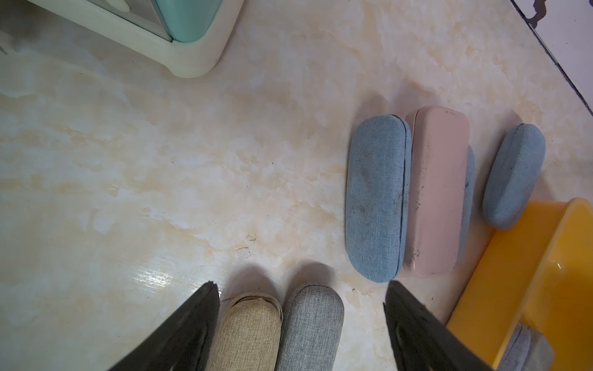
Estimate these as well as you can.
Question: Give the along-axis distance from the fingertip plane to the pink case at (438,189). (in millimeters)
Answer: 115 mm

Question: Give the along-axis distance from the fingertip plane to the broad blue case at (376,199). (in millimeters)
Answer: 105 mm

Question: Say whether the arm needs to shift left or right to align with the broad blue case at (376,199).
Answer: right

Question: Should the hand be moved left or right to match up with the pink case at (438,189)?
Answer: right

